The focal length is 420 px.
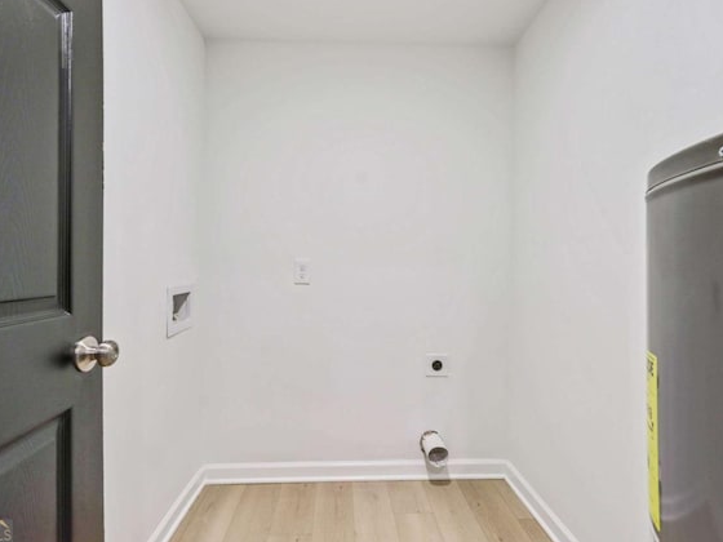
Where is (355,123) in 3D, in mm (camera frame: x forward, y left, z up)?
(2172, 33, 763)

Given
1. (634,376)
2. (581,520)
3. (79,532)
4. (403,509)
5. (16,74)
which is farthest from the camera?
(403,509)

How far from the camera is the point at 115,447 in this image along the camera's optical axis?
1.27m

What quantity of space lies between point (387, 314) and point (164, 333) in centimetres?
108

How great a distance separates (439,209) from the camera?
2.21 meters

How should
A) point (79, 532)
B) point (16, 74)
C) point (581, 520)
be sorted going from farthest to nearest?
point (581, 520) → point (79, 532) → point (16, 74)

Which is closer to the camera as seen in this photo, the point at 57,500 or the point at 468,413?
the point at 57,500

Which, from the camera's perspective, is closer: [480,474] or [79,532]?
[79,532]

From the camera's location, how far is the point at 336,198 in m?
2.17

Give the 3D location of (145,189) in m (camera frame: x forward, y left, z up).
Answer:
(1.46, 0.77, 0.29)

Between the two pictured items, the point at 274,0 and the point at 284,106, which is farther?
the point at 284,106

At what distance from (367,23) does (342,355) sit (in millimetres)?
1625

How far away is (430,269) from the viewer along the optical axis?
2.22 meters

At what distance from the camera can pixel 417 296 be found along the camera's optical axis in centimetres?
221

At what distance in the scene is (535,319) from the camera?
199 centimetres

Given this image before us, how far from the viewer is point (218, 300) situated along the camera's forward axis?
2133 mm

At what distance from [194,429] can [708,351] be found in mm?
2104

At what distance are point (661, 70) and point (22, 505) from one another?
5.65 ft

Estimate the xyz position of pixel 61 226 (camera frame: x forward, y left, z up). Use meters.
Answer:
(0.74, 0.55, 0.08)

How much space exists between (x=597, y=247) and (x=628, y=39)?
2.12ft

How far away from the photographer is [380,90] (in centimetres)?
218

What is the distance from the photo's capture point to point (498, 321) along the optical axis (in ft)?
7.37

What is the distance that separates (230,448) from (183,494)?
323mm
